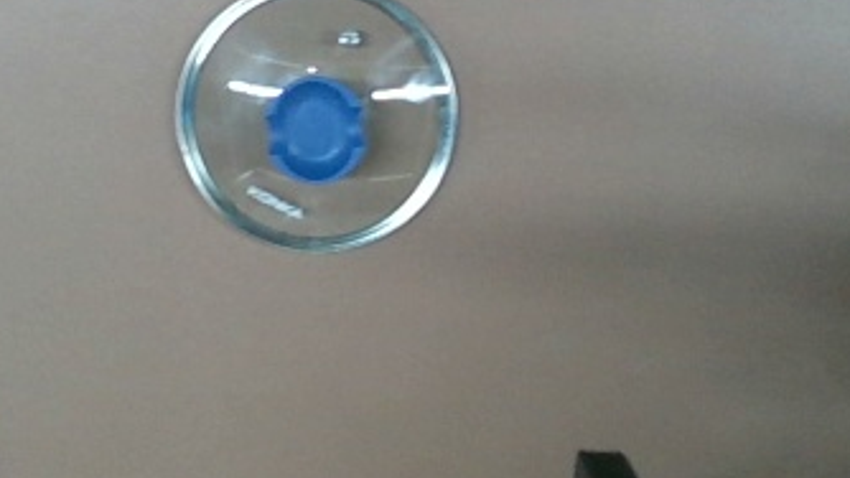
Edge to edge, the blue knob spans 5.3 centimetres.
From where the picture was taken, the blue knob is about 56.8 centimetres away.
